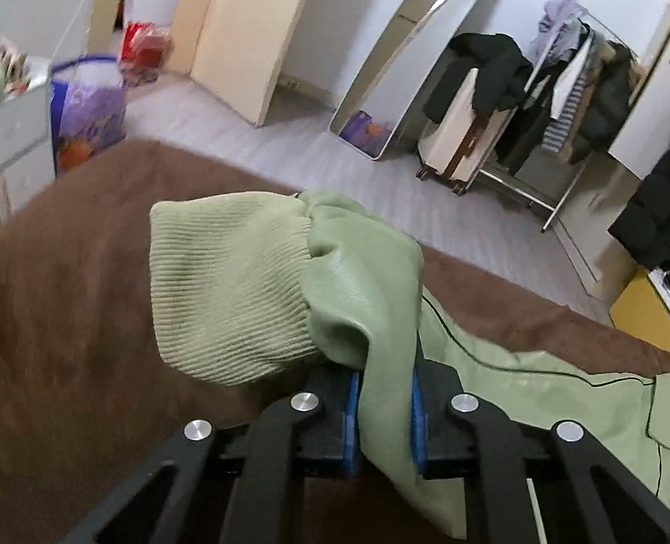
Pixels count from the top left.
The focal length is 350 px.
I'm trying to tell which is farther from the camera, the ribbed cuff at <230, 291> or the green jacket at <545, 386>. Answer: green jacket
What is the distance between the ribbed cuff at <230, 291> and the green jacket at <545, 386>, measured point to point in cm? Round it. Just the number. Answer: 25
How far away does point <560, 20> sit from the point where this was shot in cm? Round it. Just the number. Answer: 105
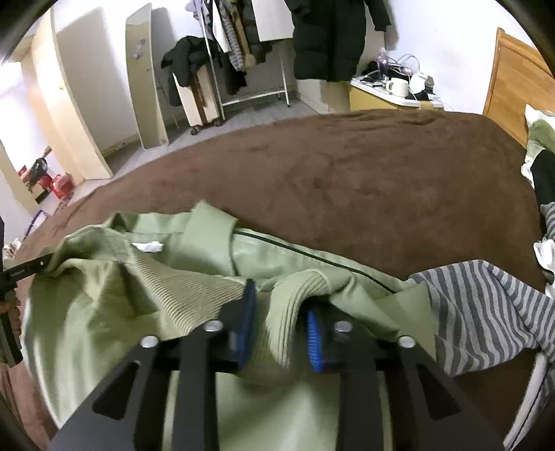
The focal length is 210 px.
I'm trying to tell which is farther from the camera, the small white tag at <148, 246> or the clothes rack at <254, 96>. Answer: clothes rack
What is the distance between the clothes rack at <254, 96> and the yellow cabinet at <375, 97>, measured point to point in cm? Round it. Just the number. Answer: 106
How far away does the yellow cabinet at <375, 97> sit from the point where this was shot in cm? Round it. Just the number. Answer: 85
